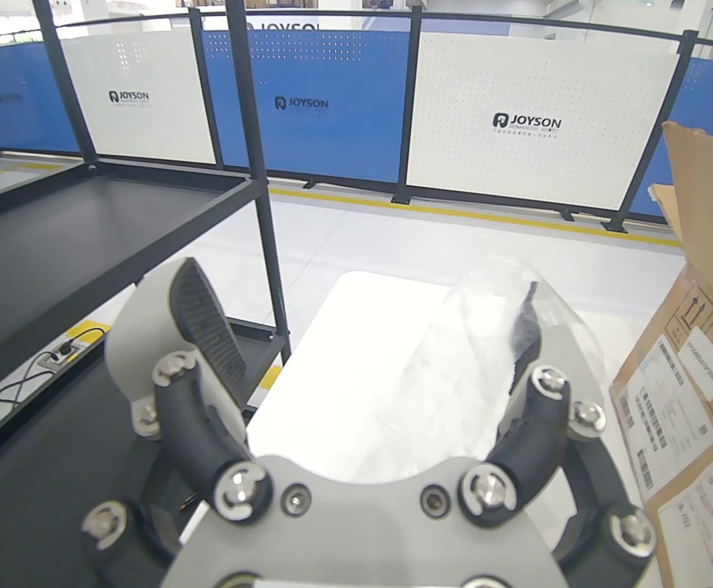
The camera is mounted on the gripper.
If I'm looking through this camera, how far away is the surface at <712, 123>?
~165.0 cm
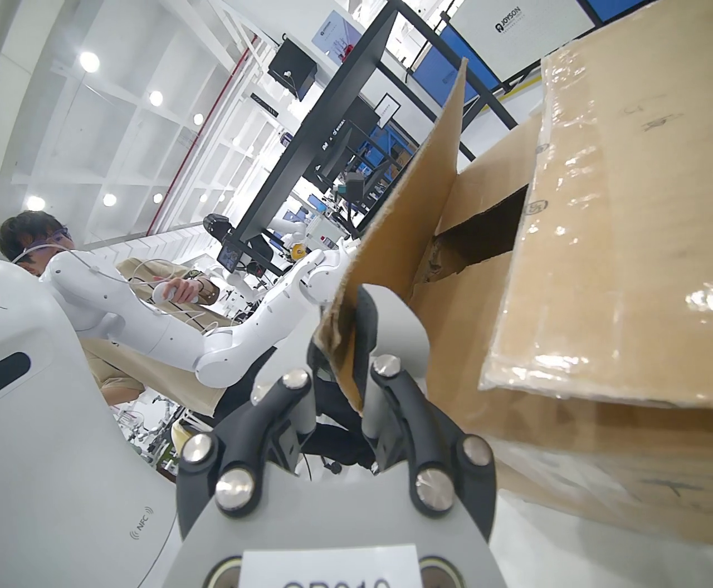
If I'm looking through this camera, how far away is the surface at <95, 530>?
~25.5 cm
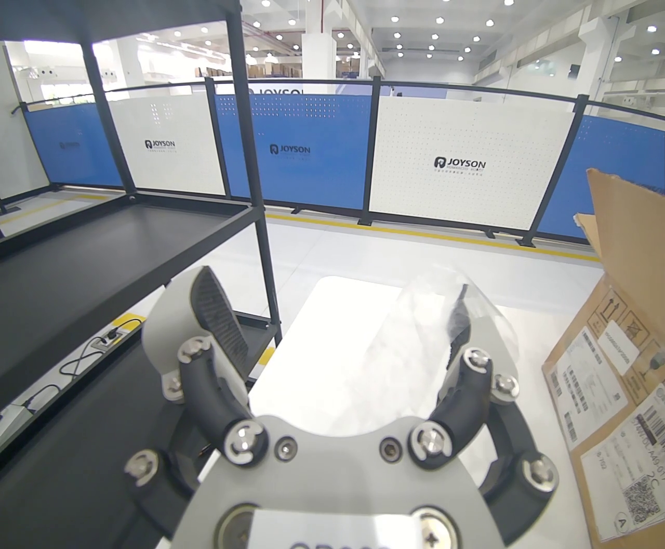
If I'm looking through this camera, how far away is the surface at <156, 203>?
~57.5 cm
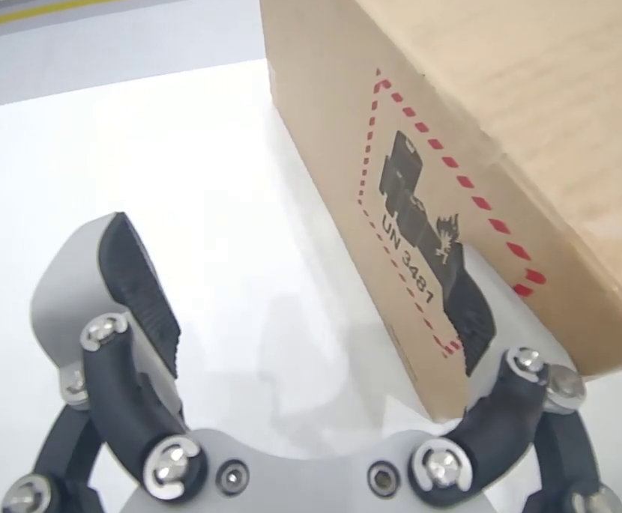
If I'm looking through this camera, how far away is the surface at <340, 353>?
~22.8 cm
